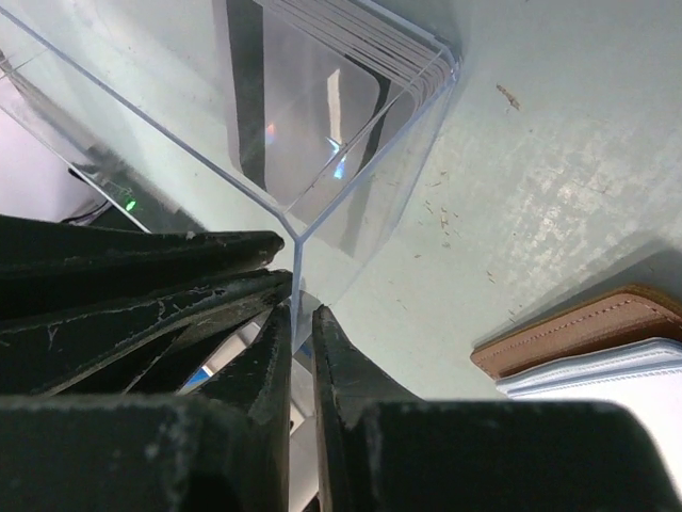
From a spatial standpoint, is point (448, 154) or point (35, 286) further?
point (448, 154)

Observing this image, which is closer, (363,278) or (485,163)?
(485,163)

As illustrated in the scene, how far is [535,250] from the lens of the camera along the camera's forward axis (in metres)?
0.138

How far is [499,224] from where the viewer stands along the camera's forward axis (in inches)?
5.56

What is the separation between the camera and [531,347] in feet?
0.551

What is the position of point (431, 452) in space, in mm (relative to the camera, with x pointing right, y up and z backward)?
(6, -14, -33)

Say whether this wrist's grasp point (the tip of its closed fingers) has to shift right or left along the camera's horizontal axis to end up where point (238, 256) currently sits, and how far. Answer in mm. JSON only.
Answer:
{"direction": "left", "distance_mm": 19}

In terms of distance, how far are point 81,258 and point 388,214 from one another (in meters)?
0.109

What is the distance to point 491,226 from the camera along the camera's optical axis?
0.144m

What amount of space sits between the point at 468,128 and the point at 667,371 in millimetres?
79

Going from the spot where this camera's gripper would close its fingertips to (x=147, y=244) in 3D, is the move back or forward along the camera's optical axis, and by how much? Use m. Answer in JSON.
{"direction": "back", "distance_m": 0.033}

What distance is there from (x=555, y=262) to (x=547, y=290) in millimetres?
14

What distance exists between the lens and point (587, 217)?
118 mm

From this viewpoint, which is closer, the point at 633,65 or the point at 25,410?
the point at 25,410

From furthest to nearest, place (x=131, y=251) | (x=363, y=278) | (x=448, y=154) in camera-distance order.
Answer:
(x=363, y=278)
(x=448, y=154)
(x=131, y=251)

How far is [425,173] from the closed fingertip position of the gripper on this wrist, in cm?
5.9

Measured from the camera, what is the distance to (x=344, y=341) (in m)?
0.109

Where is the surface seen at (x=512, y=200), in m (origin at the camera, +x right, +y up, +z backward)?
(0.047, 0.016, -0.131)

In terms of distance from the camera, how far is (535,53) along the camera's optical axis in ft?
0.323

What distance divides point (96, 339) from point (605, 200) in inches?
4.74

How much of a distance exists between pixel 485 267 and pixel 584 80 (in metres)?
0.075

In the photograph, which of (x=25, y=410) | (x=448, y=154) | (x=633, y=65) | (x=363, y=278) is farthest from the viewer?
(x=363, y=278)

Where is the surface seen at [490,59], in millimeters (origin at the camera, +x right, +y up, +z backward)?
(34, 44, -106)

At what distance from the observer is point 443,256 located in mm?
173

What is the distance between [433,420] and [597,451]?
0.011 meters

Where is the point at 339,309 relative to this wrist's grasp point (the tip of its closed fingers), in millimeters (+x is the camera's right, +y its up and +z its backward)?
(11, -16, -143)

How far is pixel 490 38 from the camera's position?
0.103 meters
